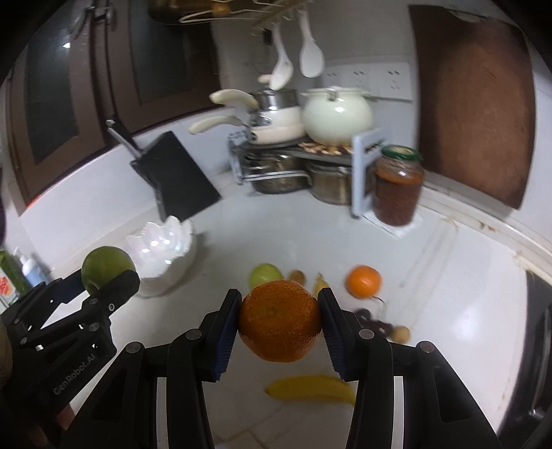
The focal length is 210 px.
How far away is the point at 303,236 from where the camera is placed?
39.6 cm

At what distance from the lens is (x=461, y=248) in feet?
0.966

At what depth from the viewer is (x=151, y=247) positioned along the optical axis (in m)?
0.391

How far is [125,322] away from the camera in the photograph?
269 mm

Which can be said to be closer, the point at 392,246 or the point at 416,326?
the point at 416,326

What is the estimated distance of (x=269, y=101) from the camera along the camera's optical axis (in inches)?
17.09

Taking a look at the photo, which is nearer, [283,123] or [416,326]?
[416,326]

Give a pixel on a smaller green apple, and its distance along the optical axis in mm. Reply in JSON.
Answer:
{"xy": [265, 274], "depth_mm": 274}

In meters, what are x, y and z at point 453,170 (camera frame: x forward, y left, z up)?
(0.308, -0.354, 0.136)

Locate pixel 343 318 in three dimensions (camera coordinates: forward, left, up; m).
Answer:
(0.088, -0.029, -0.037)

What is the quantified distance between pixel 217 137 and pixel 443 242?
654mm

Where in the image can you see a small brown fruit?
(296, 276)

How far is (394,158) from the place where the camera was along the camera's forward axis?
0.306 meters

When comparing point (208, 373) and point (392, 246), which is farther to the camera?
point (392, 246)

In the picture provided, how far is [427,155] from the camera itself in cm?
34.2

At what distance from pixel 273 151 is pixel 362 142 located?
22.2cm

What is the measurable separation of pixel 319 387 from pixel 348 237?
27.1 centimetres

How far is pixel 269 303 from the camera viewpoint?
0.100 metres

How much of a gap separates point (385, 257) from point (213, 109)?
65.3 centimetres
